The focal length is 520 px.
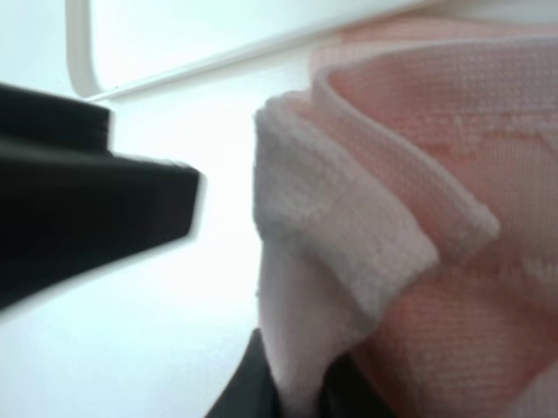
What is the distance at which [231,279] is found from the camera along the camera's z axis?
24.4cm

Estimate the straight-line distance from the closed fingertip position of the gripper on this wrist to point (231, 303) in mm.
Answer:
128

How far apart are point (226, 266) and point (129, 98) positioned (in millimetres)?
138

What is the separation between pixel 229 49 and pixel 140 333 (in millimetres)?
181

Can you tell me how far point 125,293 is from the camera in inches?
13.39

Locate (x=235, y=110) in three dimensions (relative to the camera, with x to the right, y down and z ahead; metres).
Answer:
(-0.019, -0.047, 0.240)

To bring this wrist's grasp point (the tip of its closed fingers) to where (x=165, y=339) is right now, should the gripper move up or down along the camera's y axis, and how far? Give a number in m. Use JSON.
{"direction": "down", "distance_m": 0.041}

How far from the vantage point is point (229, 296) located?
0.802ft

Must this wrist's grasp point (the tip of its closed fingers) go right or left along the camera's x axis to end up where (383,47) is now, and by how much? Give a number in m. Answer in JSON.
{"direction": "right", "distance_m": 0.030}

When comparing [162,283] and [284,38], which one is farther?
[162,283]

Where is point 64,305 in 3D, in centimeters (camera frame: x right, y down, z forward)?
(-17.4, 7.5, 43.2)

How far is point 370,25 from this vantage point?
0.178m

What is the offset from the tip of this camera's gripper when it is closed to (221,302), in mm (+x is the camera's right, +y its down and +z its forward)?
(-31, 12, 130)

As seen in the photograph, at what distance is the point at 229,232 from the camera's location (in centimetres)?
24.4

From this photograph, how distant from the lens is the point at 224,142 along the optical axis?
0.247 meters

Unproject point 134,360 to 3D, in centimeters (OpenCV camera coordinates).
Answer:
(-8.9, 9.2, 33.0)

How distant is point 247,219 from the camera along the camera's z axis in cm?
23.3

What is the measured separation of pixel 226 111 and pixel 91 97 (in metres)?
0.152

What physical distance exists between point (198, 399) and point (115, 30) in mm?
230

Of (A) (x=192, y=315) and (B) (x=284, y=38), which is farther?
(A) (x=192, y=315)

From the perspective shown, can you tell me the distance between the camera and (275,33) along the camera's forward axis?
214 mm

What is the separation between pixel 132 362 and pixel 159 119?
0.503 ft

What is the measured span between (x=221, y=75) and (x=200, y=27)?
3.3 cm

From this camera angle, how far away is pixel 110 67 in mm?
346
